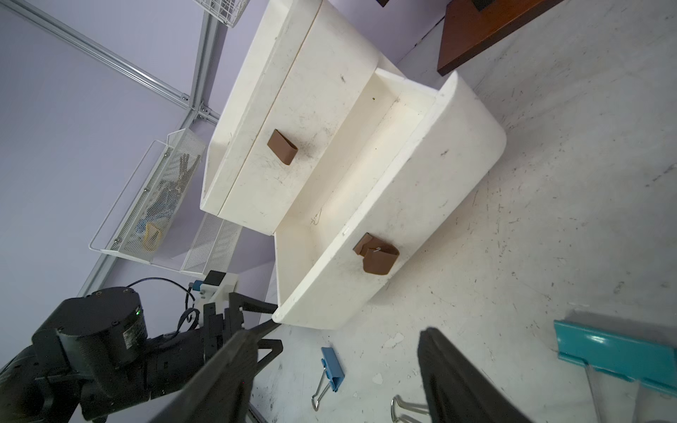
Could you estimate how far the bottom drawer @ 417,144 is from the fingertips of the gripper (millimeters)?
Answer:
133
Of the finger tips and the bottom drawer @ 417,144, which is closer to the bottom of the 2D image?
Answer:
the finger tips
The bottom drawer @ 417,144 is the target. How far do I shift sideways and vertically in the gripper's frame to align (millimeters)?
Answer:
58 to the right, 49 up
